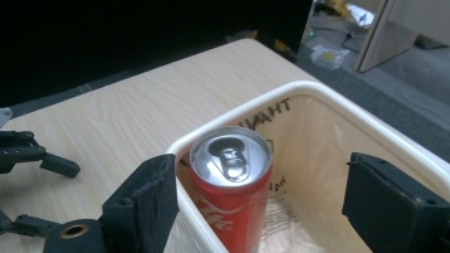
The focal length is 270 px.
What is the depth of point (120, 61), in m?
0.959
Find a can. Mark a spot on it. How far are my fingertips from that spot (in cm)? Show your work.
Where the fingertips would meet: pixel (257, 172), depth ≈ 11.2 cm
Can: pixel (229, 151), depth ≈ 18.6 cm
Forward = object depth − fingertip depth = 18.6 − 11.2 = 7.4 cm
Right of the fingertips ≈ -1.3 cm
Down from the fingertips ≈ -0.8 cm
Straight-line distance = √(forward² + right² + down²) = √(7.4² + (-1.3)² + (-0.8)²) = 7.6 cm
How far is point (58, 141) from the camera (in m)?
0.385
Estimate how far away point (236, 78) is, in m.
0.496
